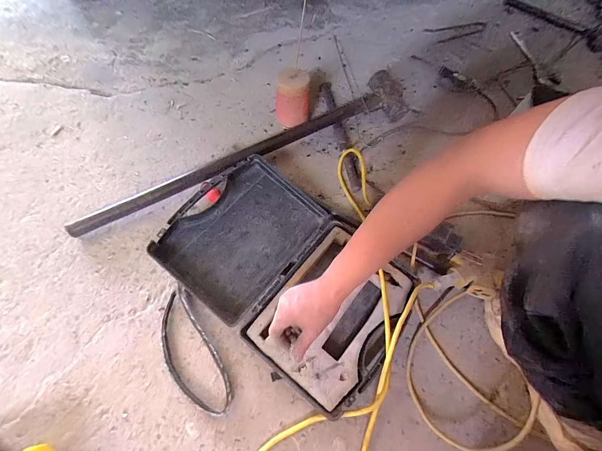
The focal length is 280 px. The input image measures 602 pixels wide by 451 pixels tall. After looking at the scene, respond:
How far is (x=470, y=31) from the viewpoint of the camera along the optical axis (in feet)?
3.098

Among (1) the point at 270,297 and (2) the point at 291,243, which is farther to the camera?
(2) the point at 291,243

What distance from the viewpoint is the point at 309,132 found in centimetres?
74.6

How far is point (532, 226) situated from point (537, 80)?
874 millimetres

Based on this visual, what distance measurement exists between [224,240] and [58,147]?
1.701 feet

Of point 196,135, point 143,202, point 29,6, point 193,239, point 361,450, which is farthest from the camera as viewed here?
point 29,6

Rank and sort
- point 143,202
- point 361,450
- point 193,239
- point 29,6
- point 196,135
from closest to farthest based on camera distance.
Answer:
point 361,450, point 193,239, point 143,202, point 196,135, point 29,6

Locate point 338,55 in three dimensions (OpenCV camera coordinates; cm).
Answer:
(12.1, -54.6, 90.5)

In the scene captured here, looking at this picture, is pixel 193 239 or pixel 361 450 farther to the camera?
pixel 193 239

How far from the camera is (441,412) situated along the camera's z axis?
0.487 metres

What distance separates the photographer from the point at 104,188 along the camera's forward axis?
659 millimetres

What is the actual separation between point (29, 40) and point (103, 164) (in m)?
0.603

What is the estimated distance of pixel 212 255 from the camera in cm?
55.6

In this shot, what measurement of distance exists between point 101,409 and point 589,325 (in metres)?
0.662

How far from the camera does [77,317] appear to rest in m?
0.527

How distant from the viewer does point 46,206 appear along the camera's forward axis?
62.9 centimetres

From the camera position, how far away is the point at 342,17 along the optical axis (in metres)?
0.974

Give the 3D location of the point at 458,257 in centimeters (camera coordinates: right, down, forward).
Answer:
(31.3, 6.4, 56.2)

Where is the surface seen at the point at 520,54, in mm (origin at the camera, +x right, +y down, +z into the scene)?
(708, -552, 910)

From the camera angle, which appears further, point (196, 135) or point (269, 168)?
point (196, 135)

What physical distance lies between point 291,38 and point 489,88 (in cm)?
64.1

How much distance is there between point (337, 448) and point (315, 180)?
531 mm

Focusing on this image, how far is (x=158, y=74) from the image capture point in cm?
85.9
